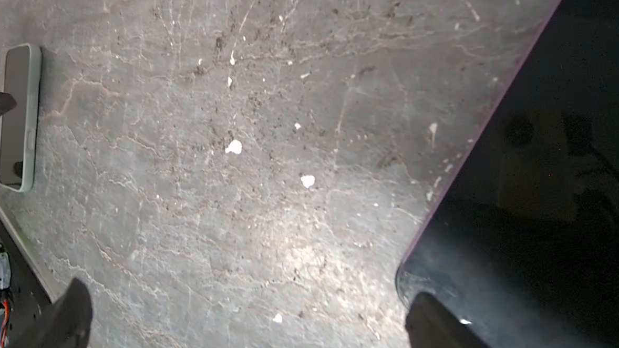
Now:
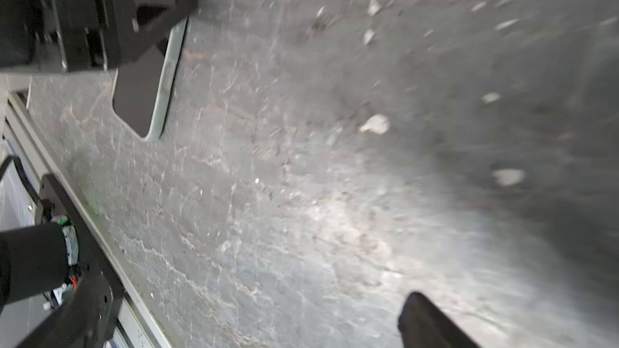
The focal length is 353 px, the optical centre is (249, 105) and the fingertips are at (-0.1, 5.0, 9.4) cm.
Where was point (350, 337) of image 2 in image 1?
[220, 315]
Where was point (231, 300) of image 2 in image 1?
[139, 300]
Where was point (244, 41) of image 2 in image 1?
[149, 83]
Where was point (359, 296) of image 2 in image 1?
[225, 281]
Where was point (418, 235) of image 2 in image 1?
[259, 228]
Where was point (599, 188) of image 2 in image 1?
[351, 185]
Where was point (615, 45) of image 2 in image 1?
[356, 91]
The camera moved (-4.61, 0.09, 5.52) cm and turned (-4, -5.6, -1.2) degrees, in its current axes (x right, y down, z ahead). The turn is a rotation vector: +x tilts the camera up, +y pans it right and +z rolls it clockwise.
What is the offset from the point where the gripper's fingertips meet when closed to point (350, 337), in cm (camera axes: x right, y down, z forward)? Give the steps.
Match in image 1: (220, 315)
Lens distortion: small
With the camera's turn undone = (220, 315) rotated by (4, 5.6, 1.2) degrees = (251, 282)
Parallax in x = 251 - 350 = -99 px
Pixels from centre = 251 - 249 = 2 px
Depth = (focal length × move right - pixels from centre × move ahead) / parallax = (353 × (-4.61) - 2 × 5.52) / (-99) = (-1627.33 - 11.04) / (-99) = -1638.37 / (-99) = 16.5 cm
Right of the camera ≈ 4.8 cm
Down from the camera ≈ 10.1 cm
Offset = (right, down, depth) - fingertips = (4.8, 10.1, 16.5) - (-0.1, 5.0, 9.4) = (4.9, 5.1, 7.1) cm
Would closing now pinch that exact spot? no
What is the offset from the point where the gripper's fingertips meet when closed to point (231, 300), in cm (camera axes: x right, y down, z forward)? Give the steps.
Match in image 1: (139, 300)
Lens distortion: small
With the camera's turn undone = (139, 300) rotated by (4, 5.6, 1.2) degrees = (175, 263)
Parallax in x = 175 - 231 = -56 px
Pixels from centre = 175 - 249 = -74 px
Depth = (focal length × move right - pixels from centre × move ahead) / parallax = (353 × (-4.61) - (-74) × 5.52) / (-56) = (-1627.33 - (-408.48)) / (-56) = -1218.85 / (-56) = 21.8 cm
Right of the camera ≈ -1.1 cm
Down from the camera ≈ 11.3 cm
Offset = (right, down, depth) - fingertips = (-1.1, 11.3, 21.8) - (-0.1, 5.0, 9.4) = (-1.0, 6.3, 12.4) cm
Would closing now pinch that exact spot? no
